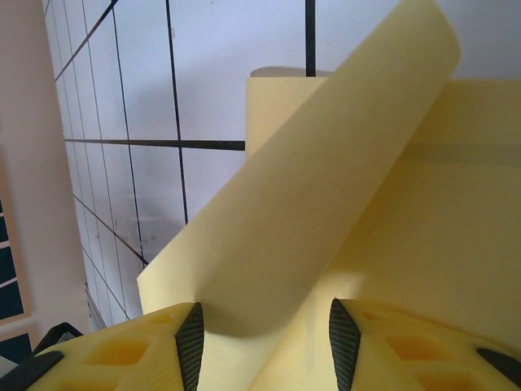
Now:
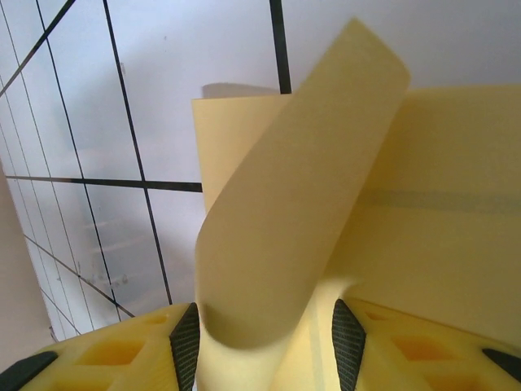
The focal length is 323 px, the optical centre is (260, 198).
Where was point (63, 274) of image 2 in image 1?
[101, 232]
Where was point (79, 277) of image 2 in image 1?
[114, 234]
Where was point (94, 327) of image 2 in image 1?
[122, 283]
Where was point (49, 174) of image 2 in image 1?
[100, 136]
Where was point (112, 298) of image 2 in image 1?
[140, 255]
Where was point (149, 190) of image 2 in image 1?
[183, 149]
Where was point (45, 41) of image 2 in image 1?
[111, 10]
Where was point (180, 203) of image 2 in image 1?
[208, 160]
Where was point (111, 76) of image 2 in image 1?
[163, 41]
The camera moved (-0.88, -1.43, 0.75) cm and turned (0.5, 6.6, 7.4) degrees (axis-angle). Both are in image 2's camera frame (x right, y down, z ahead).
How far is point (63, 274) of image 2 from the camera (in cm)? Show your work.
Match in image 1: (101, 232)
Lens distortion: small
Corrected for the turn = (101, 232) rotated by (-0.5, -6.6, -7.4) degrees = (58, 261)
Parallax in y = 261 - 274 = -13 px
Pixels from centre = 261 - 198 = 63 px
Depth = (focal length · move down - pixels from centre · move ahead) / parallax = (323 · (-1.43) - 63 · 0.75) / (-13) = (-461.89 - 47.25) / (-13) = -509.14 / (-13) = 39.2 cm
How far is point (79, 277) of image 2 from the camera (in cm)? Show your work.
Match in image 1: (114, 234)
Lens distortion: small
Corrected for the turn = (114, 234) rotated by (-0.5, -6.6, -7.4) degrees = (73, 261)
Parallax in y = 261 - 277 = -16 px
Pixels from centre = 261 - 198 = 63 px
Depth = (focal length · move down - pixels from centre · move ahead) / parallax = (323 · (-1.43) - 63 · 0.75) / (-16) = (-461.89 - 47.25) / (-16) = -509.14 / (-16) = 31.8 cm
